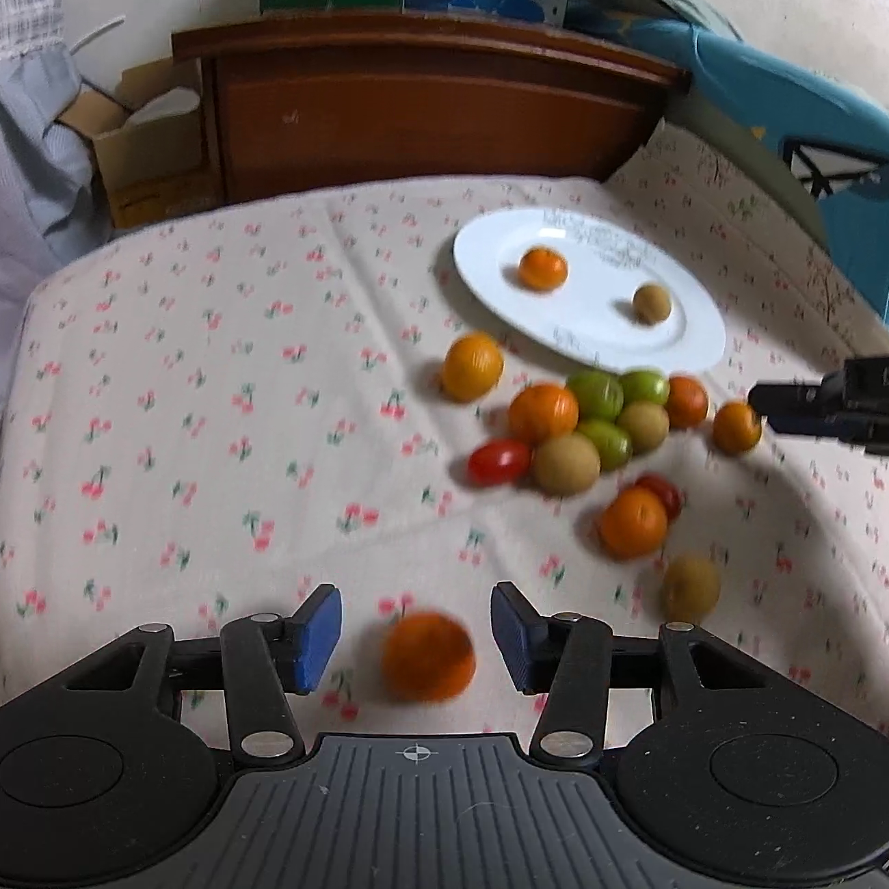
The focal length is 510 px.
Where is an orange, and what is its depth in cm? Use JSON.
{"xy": [428, 656], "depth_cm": 15.8}
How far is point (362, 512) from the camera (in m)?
0.216
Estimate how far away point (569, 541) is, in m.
0.216
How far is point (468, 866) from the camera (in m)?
0.041
